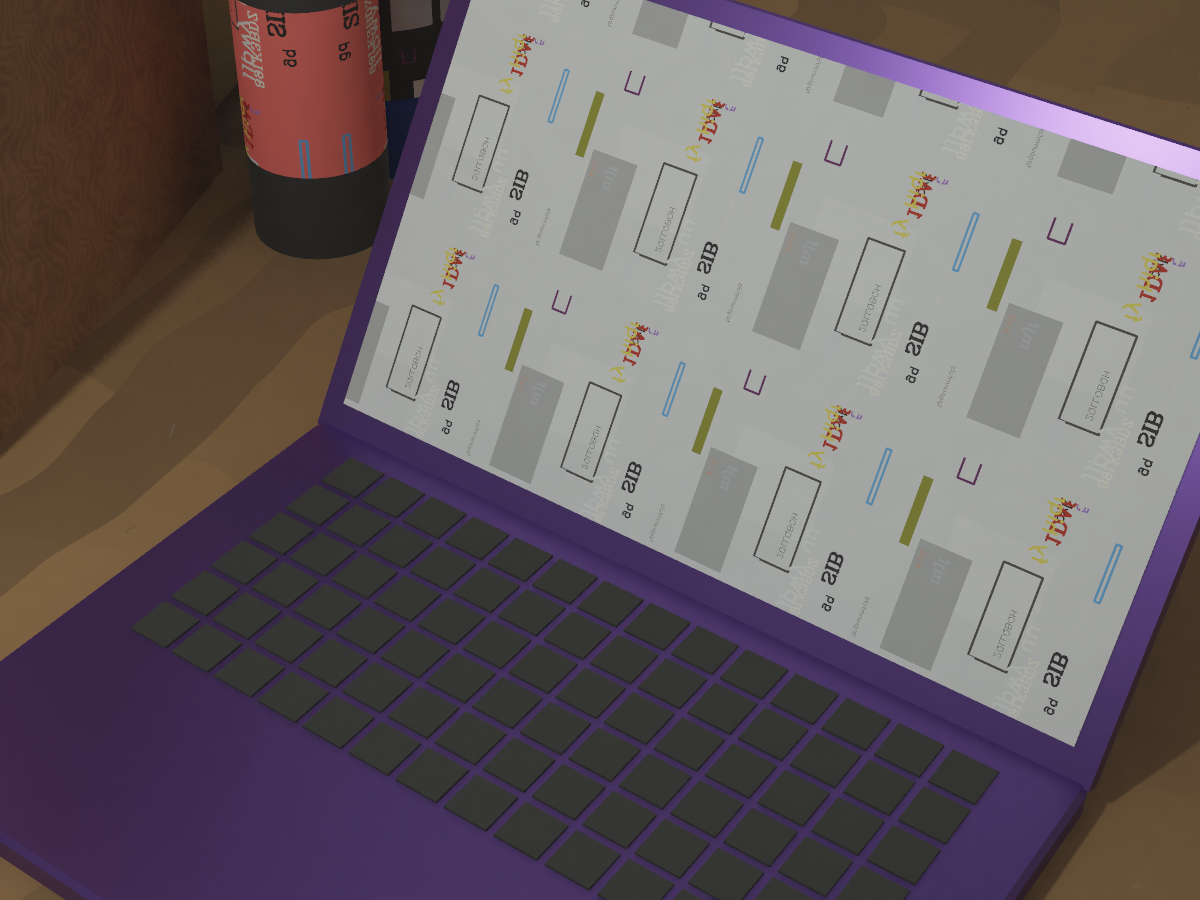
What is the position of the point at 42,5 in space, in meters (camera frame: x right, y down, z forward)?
(-0.204, -0.163, 0.749)

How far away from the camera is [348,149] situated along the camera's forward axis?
0.846 meters

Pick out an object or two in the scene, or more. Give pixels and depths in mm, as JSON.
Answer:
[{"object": "laptop", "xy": [666, 501], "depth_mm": 696}]

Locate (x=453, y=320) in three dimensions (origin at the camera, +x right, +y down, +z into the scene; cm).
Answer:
(-5.3, -4.7, 73.7)

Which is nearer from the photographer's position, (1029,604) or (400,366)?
(1029,604)

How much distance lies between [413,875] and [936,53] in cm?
57.9

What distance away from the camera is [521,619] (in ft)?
2.236

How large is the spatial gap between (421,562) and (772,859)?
17.2 cm

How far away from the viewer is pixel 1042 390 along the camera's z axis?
0.632 meters

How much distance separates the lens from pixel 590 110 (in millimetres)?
709

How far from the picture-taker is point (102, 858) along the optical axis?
60.2 cm

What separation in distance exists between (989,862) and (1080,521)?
10.8 centimetres

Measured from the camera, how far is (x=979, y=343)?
64.2cm

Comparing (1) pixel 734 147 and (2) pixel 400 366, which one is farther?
(2) pixel 400 366

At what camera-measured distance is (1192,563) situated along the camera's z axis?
725 millimetres

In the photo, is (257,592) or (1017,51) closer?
(257,592)

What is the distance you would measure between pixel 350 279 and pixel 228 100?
169 mm

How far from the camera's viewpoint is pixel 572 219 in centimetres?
71.3
